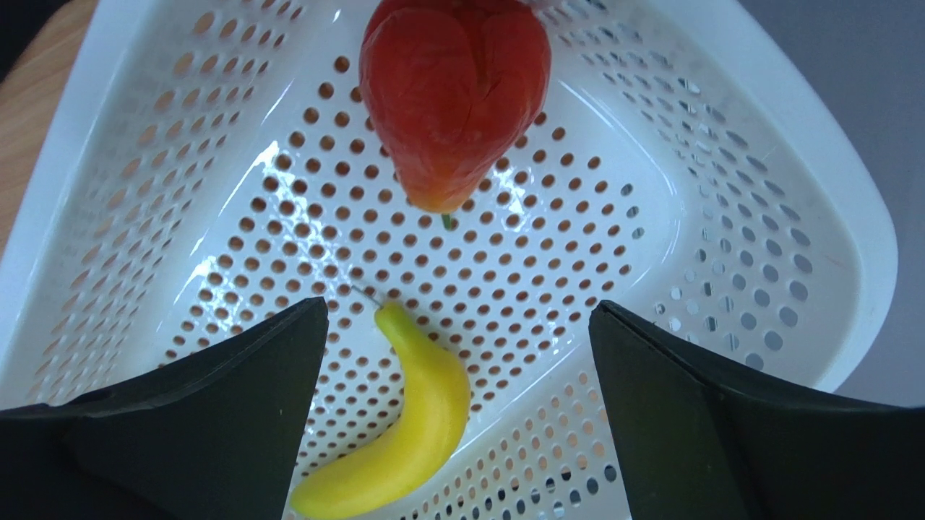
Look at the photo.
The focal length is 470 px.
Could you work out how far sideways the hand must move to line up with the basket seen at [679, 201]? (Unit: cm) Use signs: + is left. -10.4
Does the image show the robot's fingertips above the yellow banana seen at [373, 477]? Yes
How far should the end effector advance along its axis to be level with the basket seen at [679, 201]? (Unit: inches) 3.0
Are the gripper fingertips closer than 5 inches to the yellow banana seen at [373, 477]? No
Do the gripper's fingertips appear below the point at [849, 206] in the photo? Yes
